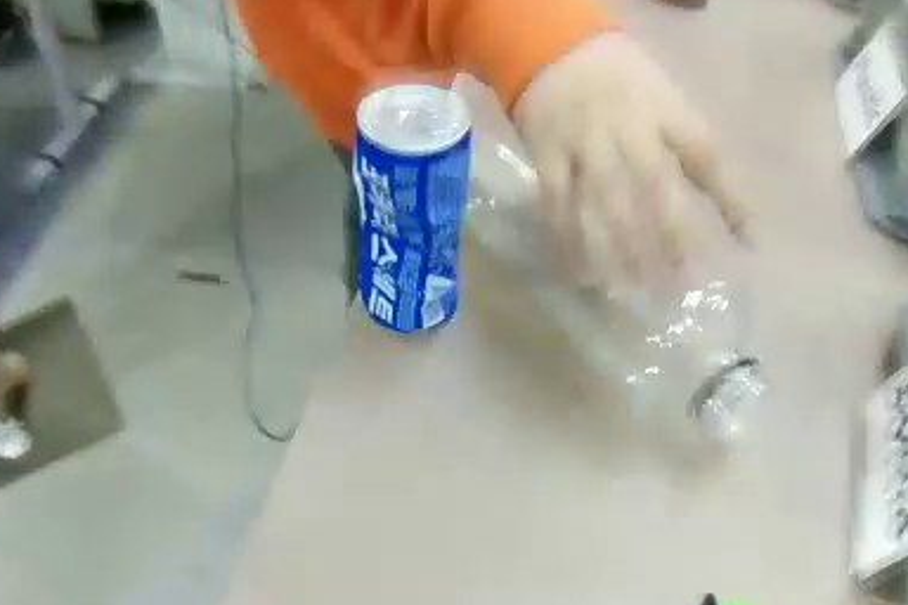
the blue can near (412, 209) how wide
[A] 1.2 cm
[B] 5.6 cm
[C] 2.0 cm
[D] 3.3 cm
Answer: B
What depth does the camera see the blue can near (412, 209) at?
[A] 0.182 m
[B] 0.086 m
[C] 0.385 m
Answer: C
